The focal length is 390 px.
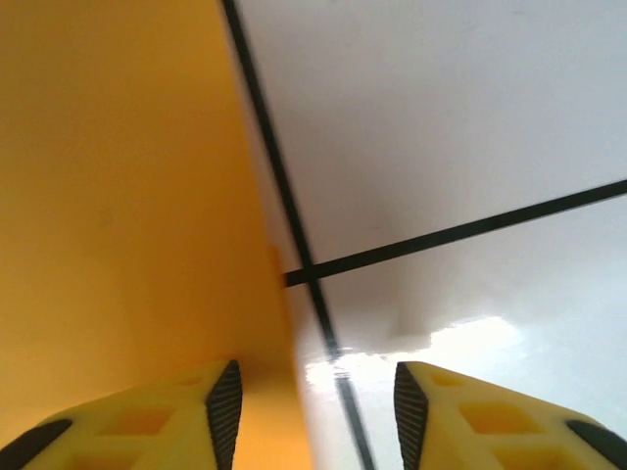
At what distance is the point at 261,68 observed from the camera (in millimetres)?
92

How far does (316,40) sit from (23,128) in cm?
7.4

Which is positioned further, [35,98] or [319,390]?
[319,390]

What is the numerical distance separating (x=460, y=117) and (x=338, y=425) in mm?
93

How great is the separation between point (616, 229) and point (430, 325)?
5.6cm

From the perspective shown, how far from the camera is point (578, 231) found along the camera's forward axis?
103 mm

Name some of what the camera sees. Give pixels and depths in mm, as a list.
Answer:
- paper (127,196): 95 mm

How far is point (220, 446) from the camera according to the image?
3.36 inches

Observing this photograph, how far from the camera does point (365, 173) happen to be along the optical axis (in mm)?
98

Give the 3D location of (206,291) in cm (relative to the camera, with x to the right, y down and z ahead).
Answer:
(-2.7, 1.4, 10.1)

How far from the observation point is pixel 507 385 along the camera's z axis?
0.371 feet

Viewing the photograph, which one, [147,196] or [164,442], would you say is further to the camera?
[147,196]

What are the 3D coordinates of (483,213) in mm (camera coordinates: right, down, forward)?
(45, -6, 101)

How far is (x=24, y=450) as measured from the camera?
0.056 metres

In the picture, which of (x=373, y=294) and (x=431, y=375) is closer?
(x=431, y=375)

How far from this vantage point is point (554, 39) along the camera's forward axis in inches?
3.61

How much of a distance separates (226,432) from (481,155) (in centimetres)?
9.2

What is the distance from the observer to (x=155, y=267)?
0.099m
